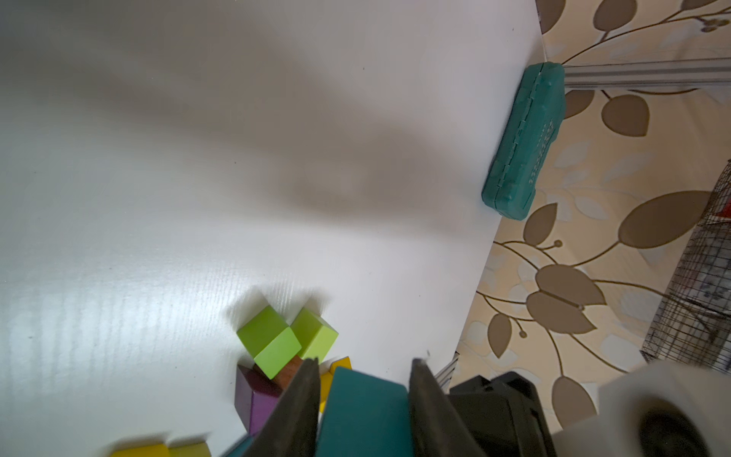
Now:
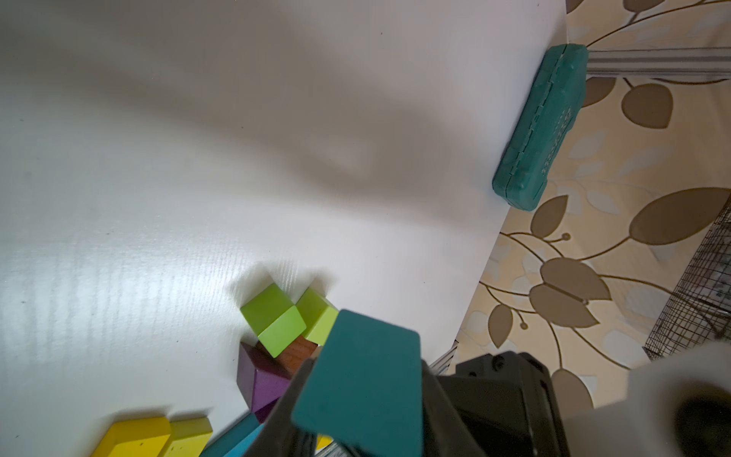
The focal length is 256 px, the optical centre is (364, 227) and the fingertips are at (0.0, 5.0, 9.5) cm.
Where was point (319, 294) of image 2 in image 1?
[314, 313]
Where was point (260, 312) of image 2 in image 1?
[256, 335]
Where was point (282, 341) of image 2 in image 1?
[278, 362]
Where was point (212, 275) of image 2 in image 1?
[208, 302]
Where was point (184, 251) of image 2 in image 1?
[182, 280]
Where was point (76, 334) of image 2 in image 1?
[79, 365]
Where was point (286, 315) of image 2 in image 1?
[281, 337]
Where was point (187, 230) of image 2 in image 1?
[185, 259]
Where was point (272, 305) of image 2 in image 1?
[267, 327]
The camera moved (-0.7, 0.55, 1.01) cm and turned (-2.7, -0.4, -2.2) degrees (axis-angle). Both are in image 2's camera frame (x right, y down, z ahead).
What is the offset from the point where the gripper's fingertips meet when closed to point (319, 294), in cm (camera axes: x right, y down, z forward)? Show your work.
In image 1: (314, 313)
Lens distortion: small
Without the rotation = (314, 313) rotated by (2.7, 0.4, 2.2) degrees = (314, 298)
Parallax in x = 314 - 319 = -5 px, too small to triangulate
Estimated depth ≈ 22.5 cm
Right of the camera ≈ -4.0 cm
Down from the camera ≈ 5.5 cm
Offset = (right, down, depth) - fingertips = (-4.0, 5.5, 22.5) - (0.0, 5.0, 9.5) = (-4.0, 0.5, 13.0) cm
Between the fingers? no
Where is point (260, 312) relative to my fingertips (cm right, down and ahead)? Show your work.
In image 1: (256, 335)
Lens distortion: small
Without the rotation = (256, 335) rotated by (2.7, 0.4, 2.2) degrees = (256, 317)
Parallax in y = 317 - 312 = 5 px, too small to triangulate
Estimated depth ≈ 17.9 cm
Right of the camera ≈ -7.3 cm
Down from the camera ≈ 5.6 cm
Offset = (right, down, depth) - fingertips = (-7.3, 5.6, 17.9) - (0.0, 5.0, 9.5) = (-7.3, 0.6, 8.4) cm
Between the fingers? no
